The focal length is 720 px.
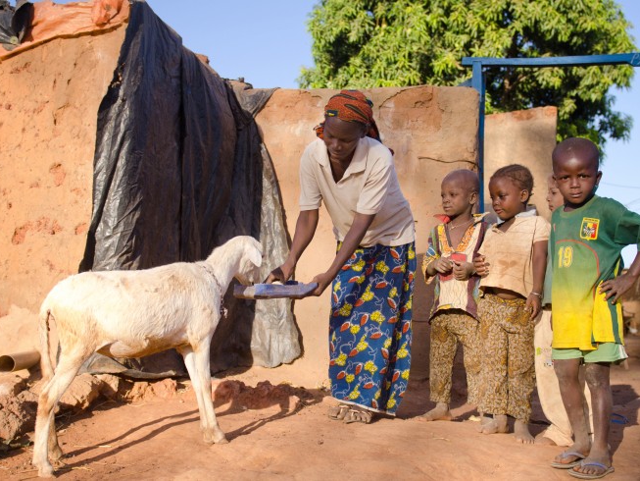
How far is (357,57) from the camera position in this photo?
15.7 m

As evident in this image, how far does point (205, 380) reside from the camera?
3878mm

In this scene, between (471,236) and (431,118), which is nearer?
(471,236)

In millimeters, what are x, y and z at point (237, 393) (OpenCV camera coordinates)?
(-560, 1036, 4879)

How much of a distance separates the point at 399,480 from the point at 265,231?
3648 mm

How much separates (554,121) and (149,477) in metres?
9.60

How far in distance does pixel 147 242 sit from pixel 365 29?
38.2ft

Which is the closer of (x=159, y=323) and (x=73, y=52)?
(x=159, y=323)

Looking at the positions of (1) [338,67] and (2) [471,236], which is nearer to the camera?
(2) [471,236]

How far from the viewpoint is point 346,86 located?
612 inches

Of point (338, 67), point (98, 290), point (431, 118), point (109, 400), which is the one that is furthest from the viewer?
point (338, 67)

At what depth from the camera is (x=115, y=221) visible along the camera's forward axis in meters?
4.79

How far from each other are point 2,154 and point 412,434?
346 centimetres

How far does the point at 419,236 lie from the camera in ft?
21.7

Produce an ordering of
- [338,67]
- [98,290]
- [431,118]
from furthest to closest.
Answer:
[338,67]
[431,118]
[98,290]

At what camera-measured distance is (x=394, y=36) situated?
588 inches

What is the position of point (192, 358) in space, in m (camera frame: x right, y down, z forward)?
(-0.70, 0.64, 3.92)

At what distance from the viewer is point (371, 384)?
4.45 m

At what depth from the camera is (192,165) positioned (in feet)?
18.9

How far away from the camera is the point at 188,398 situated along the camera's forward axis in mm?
4843

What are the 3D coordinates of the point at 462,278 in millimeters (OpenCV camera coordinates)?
(918, 244, 4608)

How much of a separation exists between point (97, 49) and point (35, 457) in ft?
9.36

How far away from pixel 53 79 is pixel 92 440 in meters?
2.58
